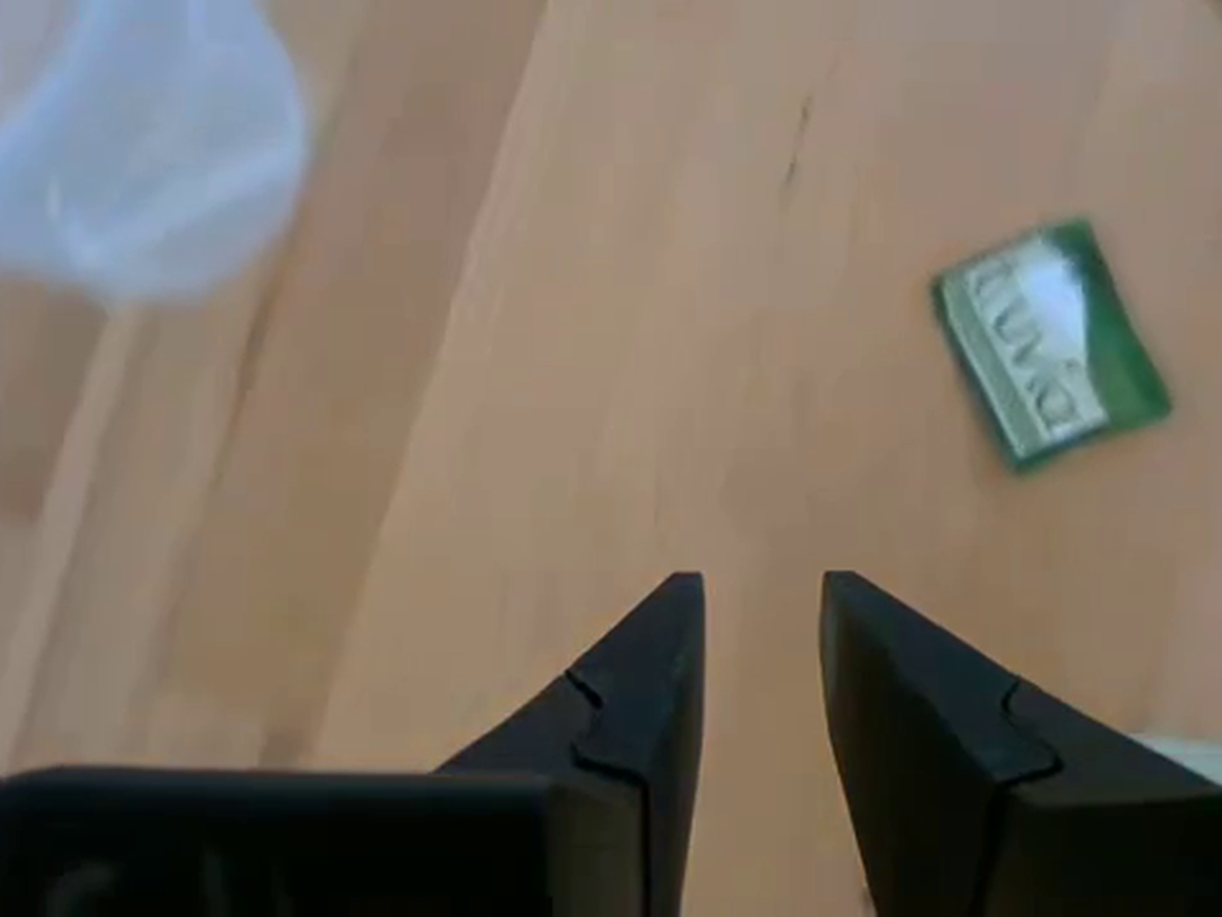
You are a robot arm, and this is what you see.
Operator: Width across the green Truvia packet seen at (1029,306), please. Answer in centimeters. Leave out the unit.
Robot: 3.9
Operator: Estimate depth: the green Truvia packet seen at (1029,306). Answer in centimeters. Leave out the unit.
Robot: 19.4
